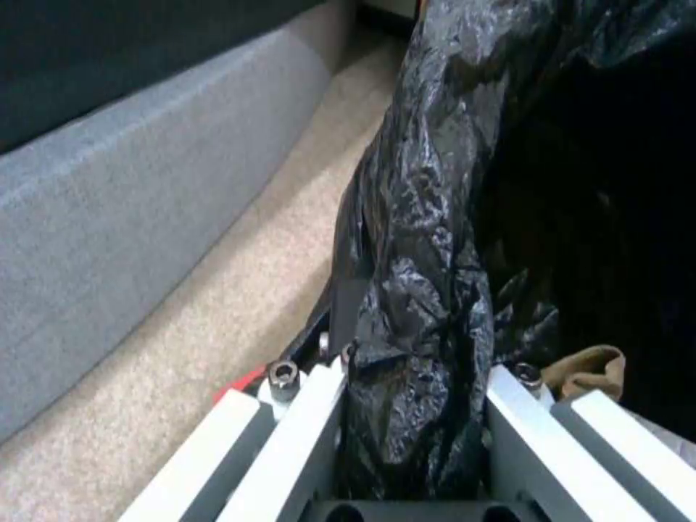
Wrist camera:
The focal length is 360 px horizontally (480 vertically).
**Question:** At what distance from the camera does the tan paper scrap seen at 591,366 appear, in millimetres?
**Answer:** Around 189 mm.

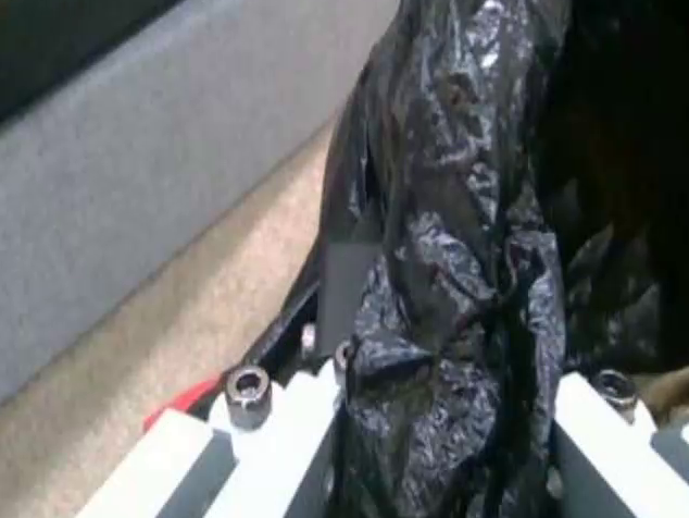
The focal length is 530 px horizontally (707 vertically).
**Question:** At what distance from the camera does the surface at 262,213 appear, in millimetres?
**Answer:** Around 566 mm.

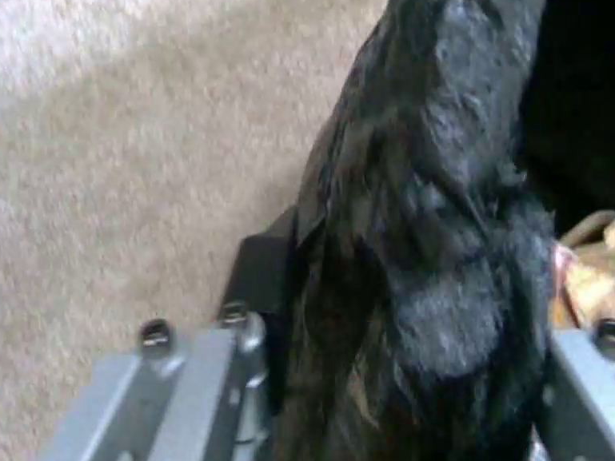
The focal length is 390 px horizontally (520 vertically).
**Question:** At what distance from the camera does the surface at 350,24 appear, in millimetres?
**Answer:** Around 410 mm.

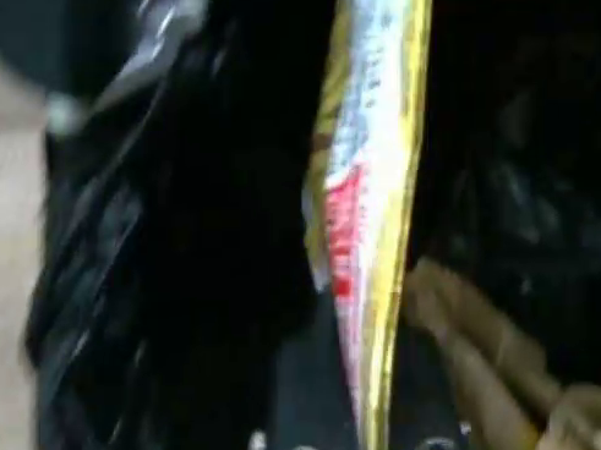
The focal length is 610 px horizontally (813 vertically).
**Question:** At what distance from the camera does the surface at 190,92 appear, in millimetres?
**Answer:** Around 192 mm.

